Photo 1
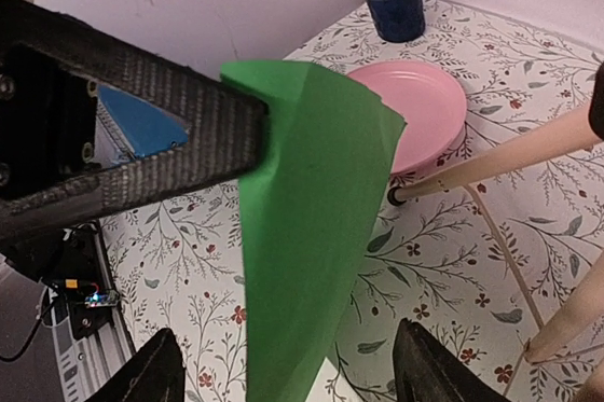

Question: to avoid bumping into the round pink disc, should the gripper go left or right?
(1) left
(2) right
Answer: (1) left

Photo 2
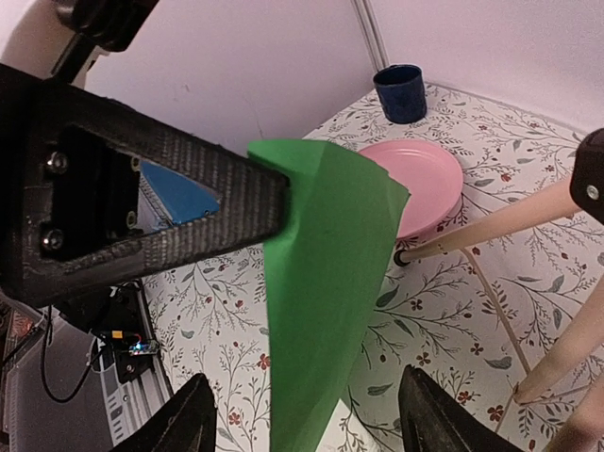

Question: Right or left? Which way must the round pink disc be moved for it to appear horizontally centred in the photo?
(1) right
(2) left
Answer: (2) left

